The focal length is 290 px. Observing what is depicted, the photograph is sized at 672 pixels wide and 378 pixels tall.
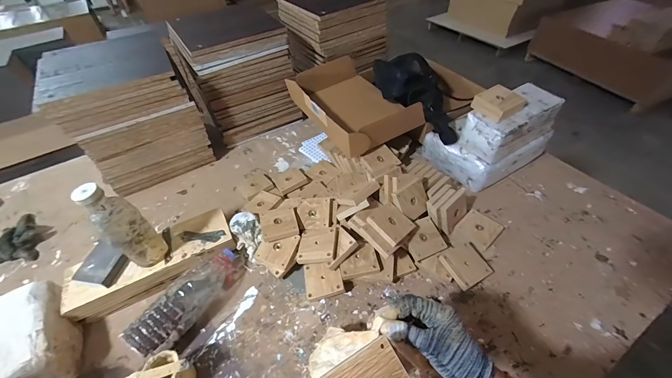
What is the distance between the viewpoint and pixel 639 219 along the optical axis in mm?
712

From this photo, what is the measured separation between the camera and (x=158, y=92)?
72.9 cm

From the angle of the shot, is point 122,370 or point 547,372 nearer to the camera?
point 547,372

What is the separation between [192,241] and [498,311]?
0.668 meters

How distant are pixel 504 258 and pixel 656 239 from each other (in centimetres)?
36.7

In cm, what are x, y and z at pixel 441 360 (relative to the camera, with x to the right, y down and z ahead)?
(12.1, 19.7, 33.7)

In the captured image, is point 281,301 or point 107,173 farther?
point 107,173

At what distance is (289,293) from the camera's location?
649mm

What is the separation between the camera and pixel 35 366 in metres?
0.492

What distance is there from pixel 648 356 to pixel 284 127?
1854 mm

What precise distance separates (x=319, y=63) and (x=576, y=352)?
3.346ft

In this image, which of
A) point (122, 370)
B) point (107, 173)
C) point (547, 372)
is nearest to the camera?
point (547, 372)

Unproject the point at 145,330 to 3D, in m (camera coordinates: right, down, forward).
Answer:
(-0.343, 0.255, 0.529)

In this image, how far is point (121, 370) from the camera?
1.832ft

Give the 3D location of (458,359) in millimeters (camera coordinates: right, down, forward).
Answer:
(138, 193, 332)

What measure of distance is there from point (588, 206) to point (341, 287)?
2.229ft

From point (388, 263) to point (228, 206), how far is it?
0.455m

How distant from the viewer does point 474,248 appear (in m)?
0.674

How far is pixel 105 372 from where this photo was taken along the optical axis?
21.74 inches

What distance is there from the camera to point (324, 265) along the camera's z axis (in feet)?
2.151

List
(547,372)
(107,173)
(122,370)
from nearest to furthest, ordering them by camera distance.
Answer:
(547,372) → (122,370) → (107,173)

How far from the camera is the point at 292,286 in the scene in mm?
660

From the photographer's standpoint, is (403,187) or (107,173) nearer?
(403,187)
